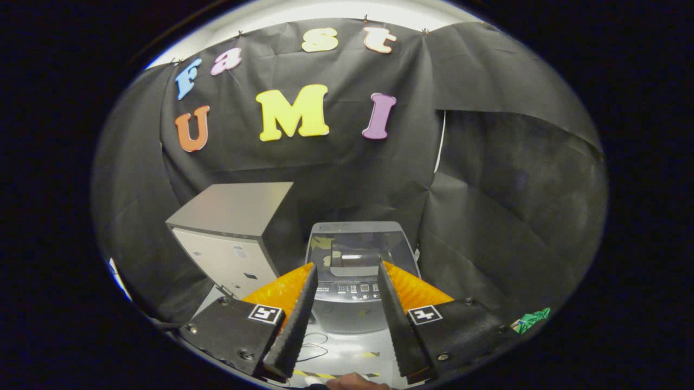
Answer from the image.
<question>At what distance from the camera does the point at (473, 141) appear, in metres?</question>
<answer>About 0.616 metres.</answer>
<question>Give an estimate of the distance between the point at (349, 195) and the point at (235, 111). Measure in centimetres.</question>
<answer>About 82.9 centimetres.</answer>
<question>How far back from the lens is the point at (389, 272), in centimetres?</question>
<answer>About 13.3 centimetres.</answer>
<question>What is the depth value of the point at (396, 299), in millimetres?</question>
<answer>About 92 millimetres.</answer>
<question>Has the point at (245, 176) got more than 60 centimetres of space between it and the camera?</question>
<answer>Yep.</answer>
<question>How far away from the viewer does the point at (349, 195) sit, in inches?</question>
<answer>About 39.3 inches.</answer>
